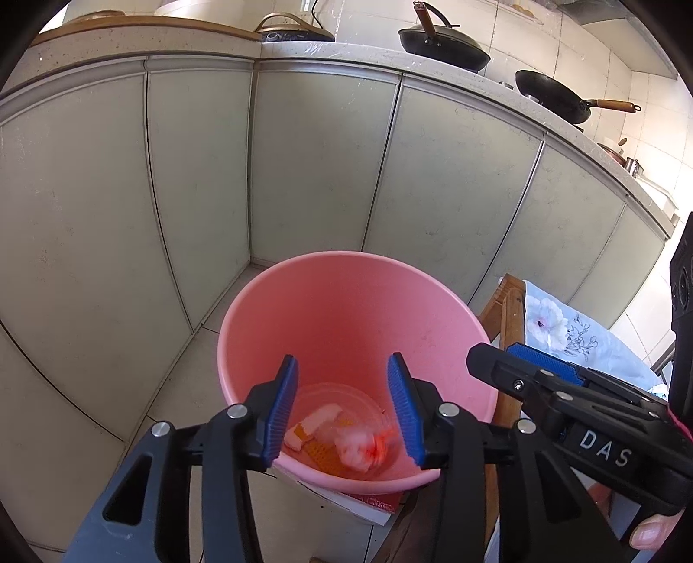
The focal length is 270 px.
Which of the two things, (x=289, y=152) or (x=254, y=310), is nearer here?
(x=254, y=310)

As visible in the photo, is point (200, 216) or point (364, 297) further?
point (200, 216)

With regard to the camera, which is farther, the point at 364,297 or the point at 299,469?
the point at 364,297

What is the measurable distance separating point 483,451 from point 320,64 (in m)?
0.739

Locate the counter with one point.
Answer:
(346, 56)

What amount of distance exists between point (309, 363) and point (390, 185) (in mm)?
519

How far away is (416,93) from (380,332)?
55.9cm

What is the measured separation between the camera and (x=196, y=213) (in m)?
0.529

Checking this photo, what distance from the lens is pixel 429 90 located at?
0.470m

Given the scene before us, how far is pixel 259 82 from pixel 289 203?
1.244 ft

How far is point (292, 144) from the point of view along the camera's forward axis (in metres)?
0.630

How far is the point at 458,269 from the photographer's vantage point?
0.771 meters

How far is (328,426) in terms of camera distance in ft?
1.115

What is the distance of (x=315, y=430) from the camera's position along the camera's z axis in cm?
33.5

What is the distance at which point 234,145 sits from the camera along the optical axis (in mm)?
579

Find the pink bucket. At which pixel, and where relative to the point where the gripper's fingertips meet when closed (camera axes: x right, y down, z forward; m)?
(346,328), offset (0.002, 0.008, 0.195)

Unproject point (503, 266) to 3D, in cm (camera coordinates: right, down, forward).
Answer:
(49.1, -8.4, 72.1)

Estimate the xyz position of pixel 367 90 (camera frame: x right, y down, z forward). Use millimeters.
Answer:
(54, -487, 503)

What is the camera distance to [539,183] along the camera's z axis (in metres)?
0.532
